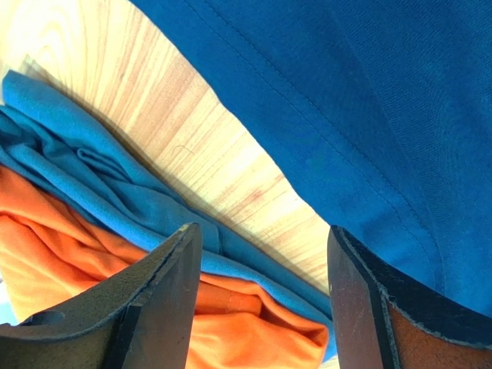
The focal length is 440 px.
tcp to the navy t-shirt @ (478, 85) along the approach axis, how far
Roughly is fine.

3 cm

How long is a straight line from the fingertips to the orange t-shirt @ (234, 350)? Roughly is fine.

10 cm

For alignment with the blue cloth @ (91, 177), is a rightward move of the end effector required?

no

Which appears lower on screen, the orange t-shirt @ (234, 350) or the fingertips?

the orange t-shirt @ (234, 350)

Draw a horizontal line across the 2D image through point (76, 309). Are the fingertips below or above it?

above

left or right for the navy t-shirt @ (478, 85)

right

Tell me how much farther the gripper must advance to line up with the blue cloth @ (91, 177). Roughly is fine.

6 cm

